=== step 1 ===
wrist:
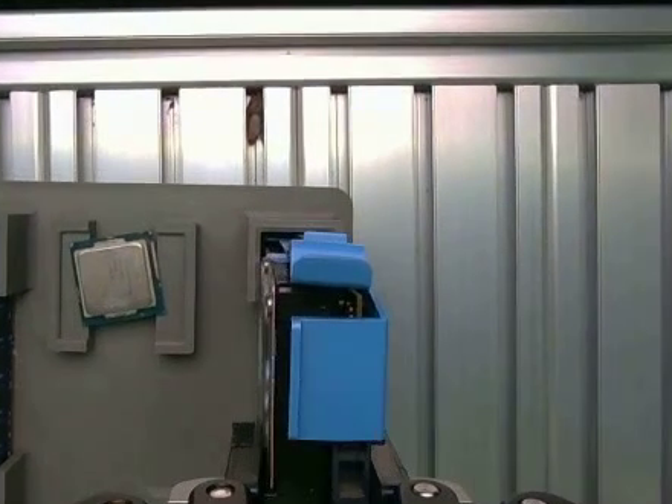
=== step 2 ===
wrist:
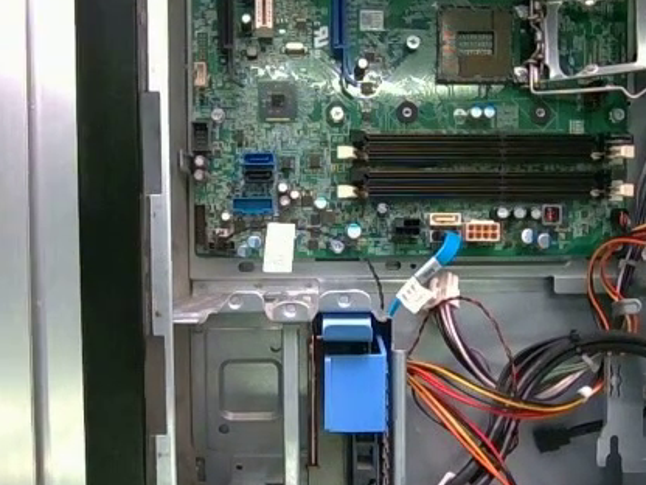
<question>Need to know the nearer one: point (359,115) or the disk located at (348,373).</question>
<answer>The disk located at (348,373), I think.</answer>
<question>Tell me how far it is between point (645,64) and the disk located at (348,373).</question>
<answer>My estimate is 0.245 metres.</answer>
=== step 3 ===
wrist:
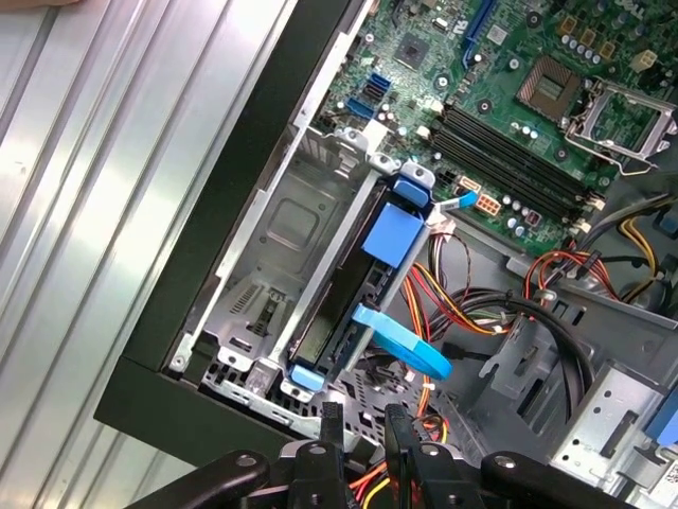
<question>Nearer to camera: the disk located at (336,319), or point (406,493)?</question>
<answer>Point (406,493) is closest.</answer>
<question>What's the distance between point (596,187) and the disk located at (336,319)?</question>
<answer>~0.266 metres</answer>
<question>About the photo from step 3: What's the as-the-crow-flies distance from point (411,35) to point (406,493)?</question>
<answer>Best guess: 0.317 metres.</answer>
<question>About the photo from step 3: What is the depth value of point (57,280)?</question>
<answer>It's roughly 0.357 metres from the lens.</answer>
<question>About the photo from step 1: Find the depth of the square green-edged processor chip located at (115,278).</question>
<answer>The square green-edged processor chip located at (115,278) sits about 0.258 metres away.</answer>
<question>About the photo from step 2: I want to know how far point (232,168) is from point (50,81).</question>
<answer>It comes to 0.123 metres.</answer>
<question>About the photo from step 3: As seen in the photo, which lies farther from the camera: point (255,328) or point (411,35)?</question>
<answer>Farther: point (411,35)</answer>
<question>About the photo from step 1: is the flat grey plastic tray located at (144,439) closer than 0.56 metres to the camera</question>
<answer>Yes</answer>
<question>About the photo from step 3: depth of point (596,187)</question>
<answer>Approximately 0.342 metres.</answer>
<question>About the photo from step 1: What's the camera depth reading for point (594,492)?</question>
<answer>0.311 metres from the camera.</answer>
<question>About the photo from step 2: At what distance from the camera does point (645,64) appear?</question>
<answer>Approximately 0.327 metres.</answer>
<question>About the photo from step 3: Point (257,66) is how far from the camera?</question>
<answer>Approximately 0.342 metres.</answer>
